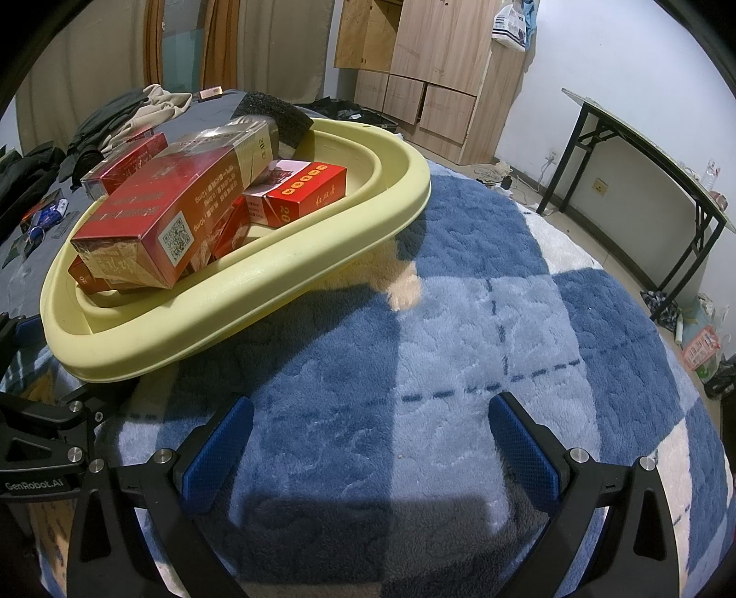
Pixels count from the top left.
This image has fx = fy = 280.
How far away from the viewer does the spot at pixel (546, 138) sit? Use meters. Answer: ~1.238 m.
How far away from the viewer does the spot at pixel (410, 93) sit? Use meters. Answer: ~1.362 m.
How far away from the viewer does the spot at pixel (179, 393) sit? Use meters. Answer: ~0.090 m.
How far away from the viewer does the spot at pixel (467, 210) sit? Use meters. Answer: ~0.169 m.
